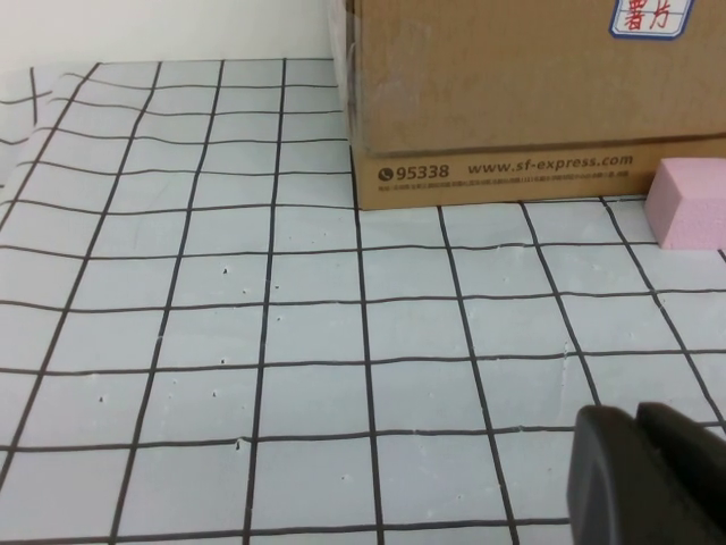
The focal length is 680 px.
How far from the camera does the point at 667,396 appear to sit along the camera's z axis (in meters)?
0.296

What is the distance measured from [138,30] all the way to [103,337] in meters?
0.302

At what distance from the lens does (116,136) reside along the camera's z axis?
0.463 meters

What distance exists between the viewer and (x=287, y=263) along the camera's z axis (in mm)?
363

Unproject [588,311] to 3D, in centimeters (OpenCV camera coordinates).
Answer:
(11.2, 1.5, 33.5)

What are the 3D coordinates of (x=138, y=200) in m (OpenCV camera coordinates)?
(-0.130, -0.048, 0.409)

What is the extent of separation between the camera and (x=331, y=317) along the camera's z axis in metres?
0.333

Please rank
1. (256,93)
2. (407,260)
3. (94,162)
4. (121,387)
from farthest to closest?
(256,93) → (94,162) → (407,260) → (121,387)

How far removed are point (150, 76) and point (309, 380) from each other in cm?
33.2

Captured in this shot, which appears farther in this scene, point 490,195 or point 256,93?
point 256,93

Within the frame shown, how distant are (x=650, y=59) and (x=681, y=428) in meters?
0.294

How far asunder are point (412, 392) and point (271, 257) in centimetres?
11.6

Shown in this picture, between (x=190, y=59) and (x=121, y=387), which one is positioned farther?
(x=190, y=59)

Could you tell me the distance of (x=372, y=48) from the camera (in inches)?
12.72

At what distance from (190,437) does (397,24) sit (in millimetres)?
205

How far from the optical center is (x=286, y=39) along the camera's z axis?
1.771 feet

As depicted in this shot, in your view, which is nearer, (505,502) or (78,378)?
(505,502)

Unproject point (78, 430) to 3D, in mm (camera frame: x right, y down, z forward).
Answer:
(-115, 62, 286)

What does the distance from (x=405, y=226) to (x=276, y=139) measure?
0.128 metres

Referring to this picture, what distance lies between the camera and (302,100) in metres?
0.501

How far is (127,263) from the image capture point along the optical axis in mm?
366

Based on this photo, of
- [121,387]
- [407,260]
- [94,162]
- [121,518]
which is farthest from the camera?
[94,162]

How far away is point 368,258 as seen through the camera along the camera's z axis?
366 mm
